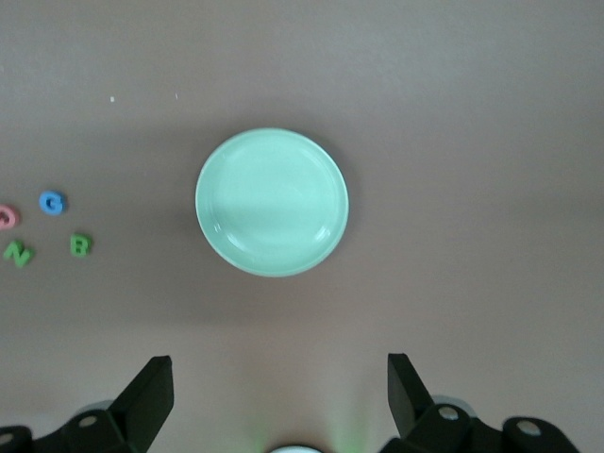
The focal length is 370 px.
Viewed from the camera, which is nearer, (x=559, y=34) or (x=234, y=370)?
(x=559, y=34)

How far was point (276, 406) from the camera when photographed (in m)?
0.623

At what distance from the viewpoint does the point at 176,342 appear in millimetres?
579

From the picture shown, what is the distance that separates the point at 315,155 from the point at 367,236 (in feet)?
0.451

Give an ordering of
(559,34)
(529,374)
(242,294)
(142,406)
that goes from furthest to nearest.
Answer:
(529,374), (242,294), (559,34), (142,406)

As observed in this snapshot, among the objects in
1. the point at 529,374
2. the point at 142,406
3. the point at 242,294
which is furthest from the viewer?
the point at 529,374

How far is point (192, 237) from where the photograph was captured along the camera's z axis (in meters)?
0.517

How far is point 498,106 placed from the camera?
45.0 centimetres

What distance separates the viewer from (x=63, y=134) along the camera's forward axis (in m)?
0.469

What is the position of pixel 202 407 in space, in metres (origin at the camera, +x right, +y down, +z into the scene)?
(-0.175, 0.309, 0.626)

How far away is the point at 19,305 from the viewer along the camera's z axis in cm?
56.0

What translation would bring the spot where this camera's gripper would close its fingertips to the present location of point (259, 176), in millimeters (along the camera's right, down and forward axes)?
(-49, -128, 318)

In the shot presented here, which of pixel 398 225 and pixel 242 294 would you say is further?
pixel 242 294

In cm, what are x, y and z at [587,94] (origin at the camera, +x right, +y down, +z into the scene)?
(34.8, -16.4, 44.4)

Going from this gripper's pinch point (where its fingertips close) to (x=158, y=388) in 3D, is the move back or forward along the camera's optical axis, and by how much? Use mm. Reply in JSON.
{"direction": "back", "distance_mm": 29}

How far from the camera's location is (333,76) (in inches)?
17.41

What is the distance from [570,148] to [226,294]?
1.670 feet

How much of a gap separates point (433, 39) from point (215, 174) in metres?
0.311

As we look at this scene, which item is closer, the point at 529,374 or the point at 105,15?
the point at 105,15

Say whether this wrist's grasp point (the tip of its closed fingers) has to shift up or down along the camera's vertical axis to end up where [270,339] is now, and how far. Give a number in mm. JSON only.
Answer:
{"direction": "down", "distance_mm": 116}

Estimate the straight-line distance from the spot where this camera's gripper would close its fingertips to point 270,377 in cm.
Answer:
47.7

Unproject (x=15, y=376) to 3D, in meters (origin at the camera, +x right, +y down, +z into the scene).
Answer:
(-0.485, 0.249, 0.608)

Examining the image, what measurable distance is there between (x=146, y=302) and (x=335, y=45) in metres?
0.449

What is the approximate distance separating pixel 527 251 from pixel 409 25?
34.6 cm

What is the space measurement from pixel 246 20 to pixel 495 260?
460 millimetres

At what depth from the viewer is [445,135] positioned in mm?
464

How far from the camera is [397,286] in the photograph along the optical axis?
540 mm
